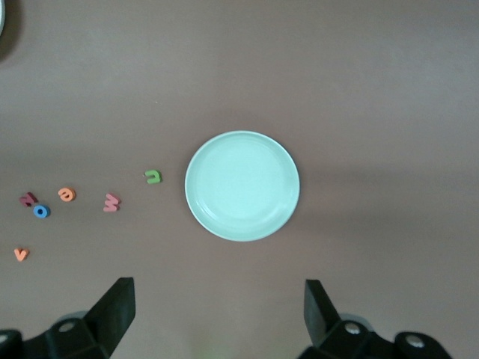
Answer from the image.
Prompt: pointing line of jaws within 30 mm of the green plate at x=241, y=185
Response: Yes

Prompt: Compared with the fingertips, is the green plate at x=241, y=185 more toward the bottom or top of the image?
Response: The green plate at x=241, y=185 is nearer the top of the image than the fingertips.

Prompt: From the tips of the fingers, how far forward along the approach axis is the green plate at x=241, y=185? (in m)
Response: Only counting the approach direction, the green plate at x=241, y=185 is forward of the fingertip plane by 0.361 m.

